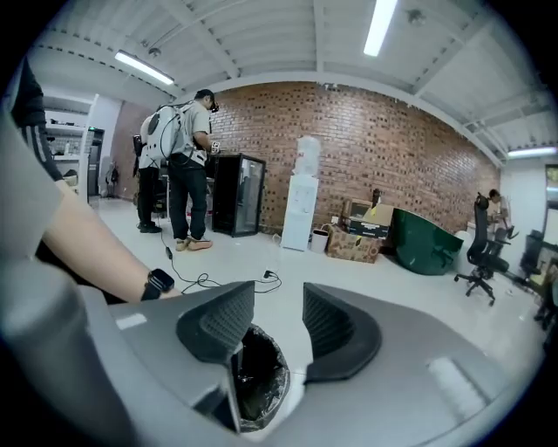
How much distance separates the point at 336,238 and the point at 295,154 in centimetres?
126.4

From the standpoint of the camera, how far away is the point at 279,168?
6.061ft

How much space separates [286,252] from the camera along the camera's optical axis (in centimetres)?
145.2

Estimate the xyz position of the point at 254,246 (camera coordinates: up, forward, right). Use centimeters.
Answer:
(-32.1, 150.3, -29.5)

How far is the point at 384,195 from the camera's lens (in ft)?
5.17

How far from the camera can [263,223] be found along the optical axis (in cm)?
204.2

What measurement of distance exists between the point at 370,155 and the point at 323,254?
1.51m

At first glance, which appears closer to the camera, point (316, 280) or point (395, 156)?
point (316, 280)

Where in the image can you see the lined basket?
[261,381]

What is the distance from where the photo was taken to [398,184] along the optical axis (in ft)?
4.91

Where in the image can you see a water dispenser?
(305, 205)

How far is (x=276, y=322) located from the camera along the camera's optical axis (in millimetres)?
587

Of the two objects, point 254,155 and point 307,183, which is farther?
point 254,155

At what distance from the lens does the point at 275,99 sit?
5.449 feet

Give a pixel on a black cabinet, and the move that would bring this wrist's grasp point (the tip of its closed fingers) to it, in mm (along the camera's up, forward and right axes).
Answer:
(238, 205), offset (231, 1574, -531)

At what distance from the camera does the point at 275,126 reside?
5.736 feet

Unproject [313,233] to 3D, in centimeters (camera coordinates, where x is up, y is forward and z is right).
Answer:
(-17.2, 154.2, 40.8)

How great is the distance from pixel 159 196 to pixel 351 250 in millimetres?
3246

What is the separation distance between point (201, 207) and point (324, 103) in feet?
7.12

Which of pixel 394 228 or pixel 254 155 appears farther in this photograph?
pixel 254 155
